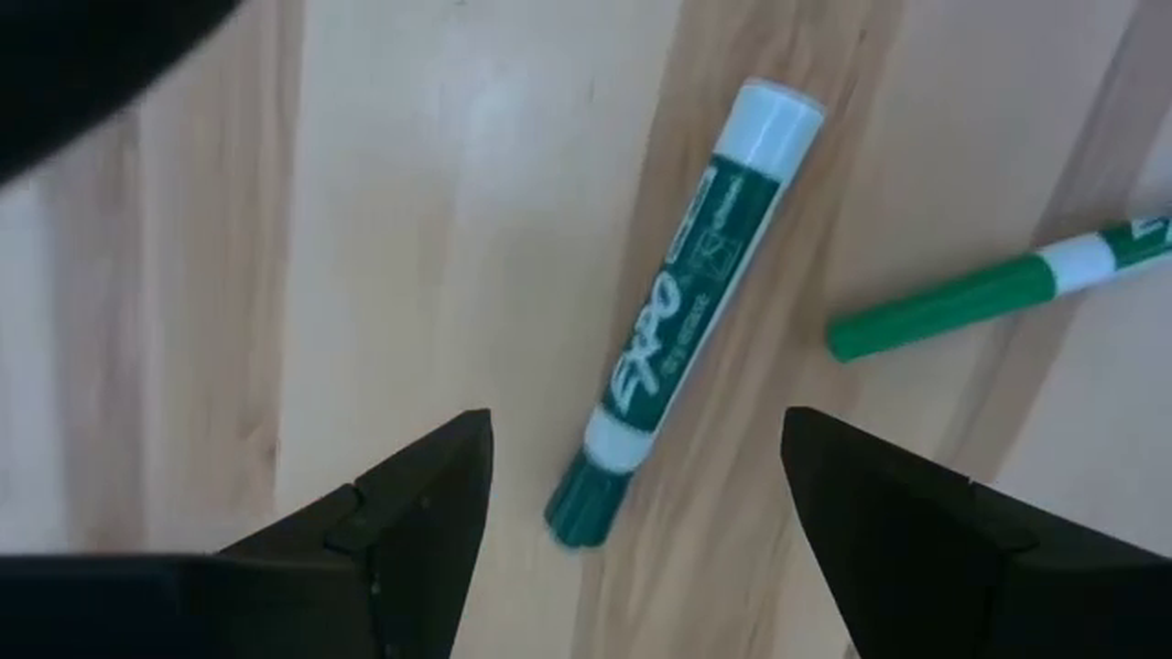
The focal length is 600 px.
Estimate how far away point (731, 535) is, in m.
0.165
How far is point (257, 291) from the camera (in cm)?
16.3
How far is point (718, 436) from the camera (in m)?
0.157
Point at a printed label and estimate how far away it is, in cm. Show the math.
Location: (726, 218)
Edges: (629, 425), (749, 168)
Size in the image = √((749 − 629)² + (425 − 168)²) = 284 px
Physical size ≈ 6.3 cm
Distance = focal length × physical size / size in the image = 600 × 6.3 / 284 = 13.3 cm
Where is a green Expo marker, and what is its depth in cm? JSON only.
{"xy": [775, 118], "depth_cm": 11.8}
